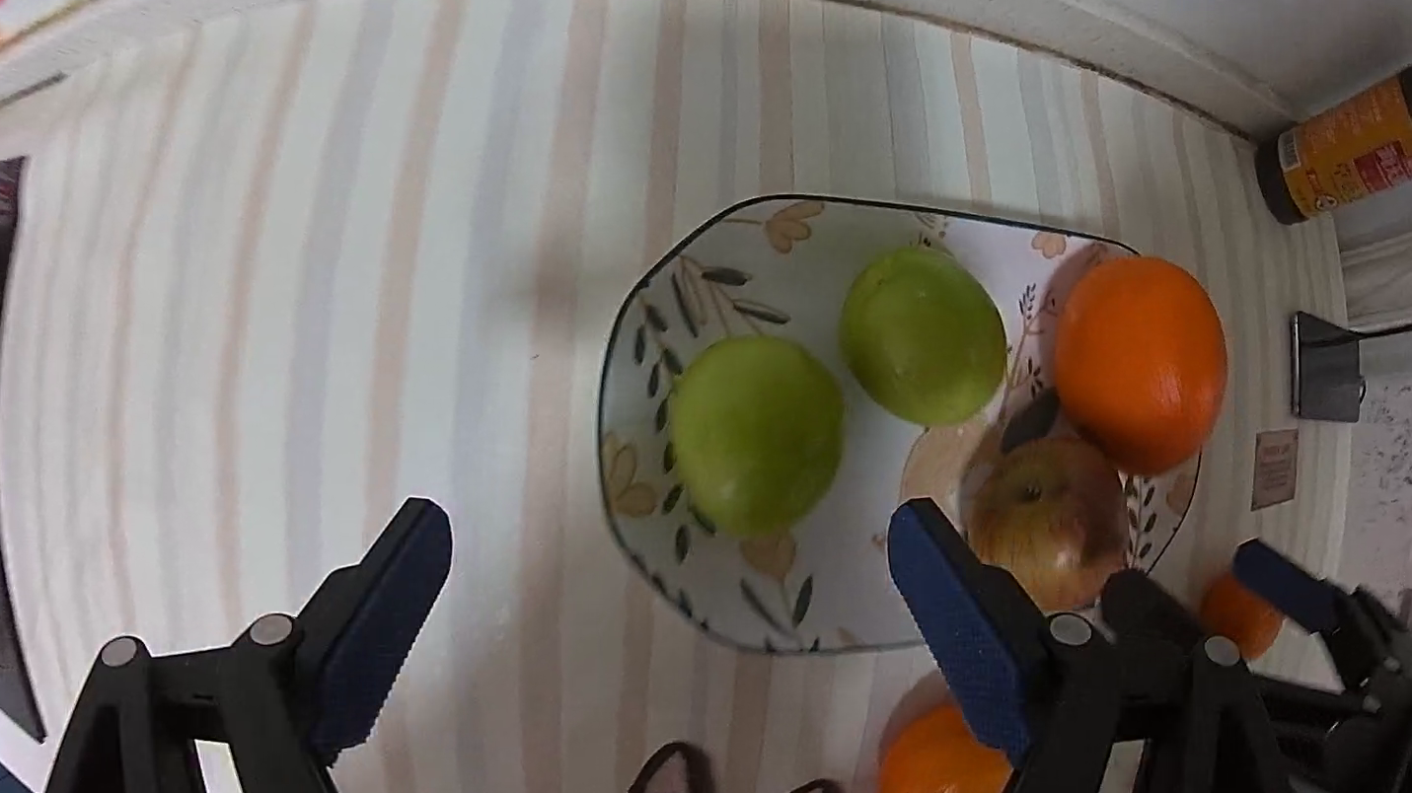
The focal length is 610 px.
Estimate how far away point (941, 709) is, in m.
0.193
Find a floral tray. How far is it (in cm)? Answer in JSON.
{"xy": [769, 262], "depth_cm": 21.4}
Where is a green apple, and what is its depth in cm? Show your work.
Location: (758, 413)
Edge pixels: (754, 337), (762, 534)
Size in pixels = sqrt((762 - 754)^2 + (534 - 337)^2) = 197 px
Real size ≈ 5.8 cm
Distance = focal length * real size / size in pixels = 610 * 5.8 / 197 = 18.0 cm
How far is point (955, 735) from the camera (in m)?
0.174
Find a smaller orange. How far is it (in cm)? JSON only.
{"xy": [938, 783], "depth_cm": 16.4}
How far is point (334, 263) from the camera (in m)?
0.219
